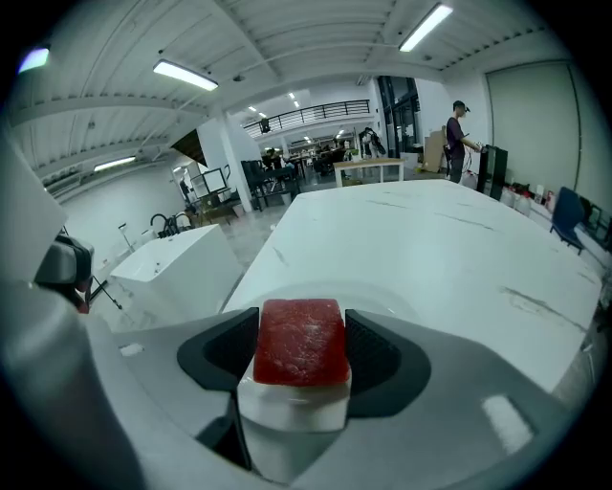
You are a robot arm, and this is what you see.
Input: Please give distance of the plate seen at column 380, row 294 from the spot at column 215, row 152. Answer in mm. Roughly is fine.
Output: About 4942 millimeters, straight-line.
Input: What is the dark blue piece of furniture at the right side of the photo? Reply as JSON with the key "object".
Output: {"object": "chair"}
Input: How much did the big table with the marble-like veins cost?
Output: Can't tell from the photo
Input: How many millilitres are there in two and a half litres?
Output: There are 2,500 millilitres in two and a half litres.
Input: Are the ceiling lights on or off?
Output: They are on
